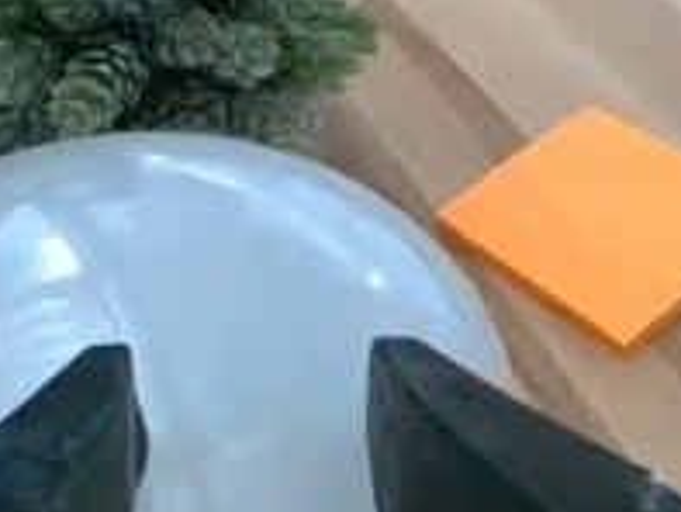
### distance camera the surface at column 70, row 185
154 mm.

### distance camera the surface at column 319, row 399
134 mm.

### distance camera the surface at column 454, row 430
87 mm.

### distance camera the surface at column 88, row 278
144 mm.

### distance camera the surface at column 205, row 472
126 mm.

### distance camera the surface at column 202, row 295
142 mm.

